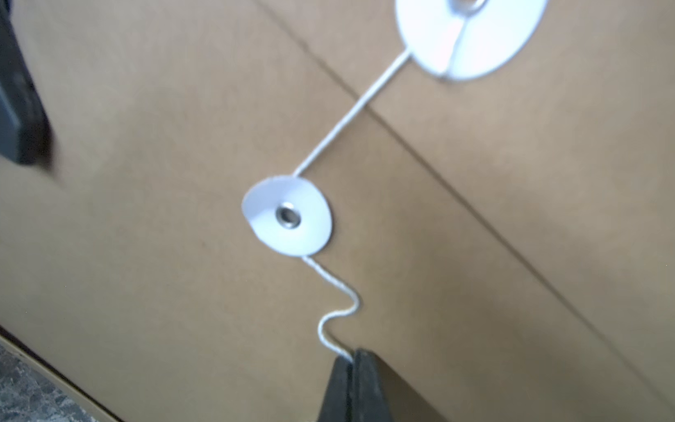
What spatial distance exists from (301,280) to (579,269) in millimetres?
69

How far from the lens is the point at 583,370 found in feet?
0.216

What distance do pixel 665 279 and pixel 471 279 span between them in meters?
0.037

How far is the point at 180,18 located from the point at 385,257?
0.234 ft

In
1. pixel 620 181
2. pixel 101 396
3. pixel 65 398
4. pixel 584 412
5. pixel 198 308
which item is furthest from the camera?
pixel 65 398

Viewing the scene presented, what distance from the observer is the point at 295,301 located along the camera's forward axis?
8.9cm

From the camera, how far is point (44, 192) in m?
0.109

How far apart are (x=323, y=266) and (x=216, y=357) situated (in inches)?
2.94

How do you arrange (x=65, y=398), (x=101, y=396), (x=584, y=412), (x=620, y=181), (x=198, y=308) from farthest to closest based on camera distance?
(x=65, y=398) → (x=101, y=396) → (x=198, y=308) → (x=584, y=412) → (x=620, y=181)

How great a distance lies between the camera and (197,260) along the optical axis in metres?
0.096

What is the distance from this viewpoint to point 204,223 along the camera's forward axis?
0.088 meters

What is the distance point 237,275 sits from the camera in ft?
0.305

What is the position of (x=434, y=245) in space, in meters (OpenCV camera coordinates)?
(0.023, 0.008, 0.065)

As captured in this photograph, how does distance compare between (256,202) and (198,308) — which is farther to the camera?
(198,308)

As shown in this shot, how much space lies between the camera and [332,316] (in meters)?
0.086

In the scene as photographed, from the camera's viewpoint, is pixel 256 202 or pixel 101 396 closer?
pixel 256 202

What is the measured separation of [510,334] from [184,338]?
123 millimetres

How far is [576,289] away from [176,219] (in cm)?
11.0

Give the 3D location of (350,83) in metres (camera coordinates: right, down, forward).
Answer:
(0.003, -0.025, 0.058)

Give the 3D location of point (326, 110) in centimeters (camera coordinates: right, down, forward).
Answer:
(-0.2, -2.1, 6.2)

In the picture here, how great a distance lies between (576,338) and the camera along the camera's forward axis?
0.205 ft

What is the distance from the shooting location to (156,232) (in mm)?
97

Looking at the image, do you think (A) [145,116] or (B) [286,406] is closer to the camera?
(A) [145,116]
